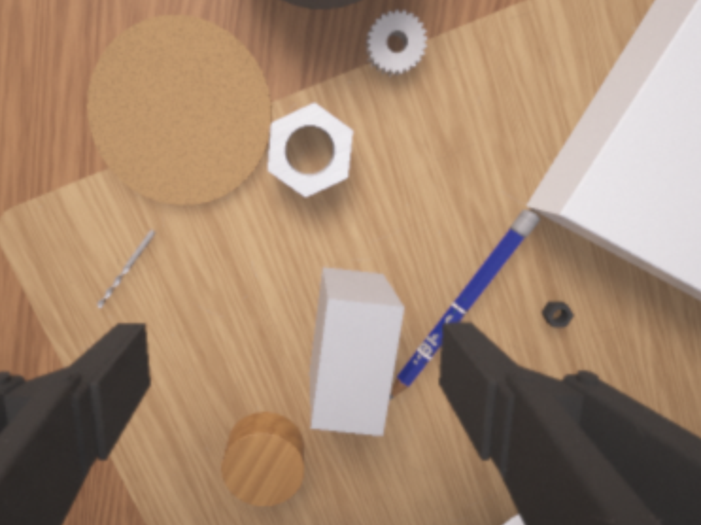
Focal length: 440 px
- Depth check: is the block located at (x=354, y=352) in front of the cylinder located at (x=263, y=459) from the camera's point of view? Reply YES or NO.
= YES
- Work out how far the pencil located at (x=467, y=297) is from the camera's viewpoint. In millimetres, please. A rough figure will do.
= 246
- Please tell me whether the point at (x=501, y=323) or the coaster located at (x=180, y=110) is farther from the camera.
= point at (x=501, y=323)
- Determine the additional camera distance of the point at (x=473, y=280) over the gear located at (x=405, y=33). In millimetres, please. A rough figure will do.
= 41
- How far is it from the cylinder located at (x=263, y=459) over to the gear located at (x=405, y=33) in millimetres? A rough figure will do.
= 235
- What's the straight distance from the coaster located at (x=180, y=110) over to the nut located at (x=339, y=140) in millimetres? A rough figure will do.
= 83
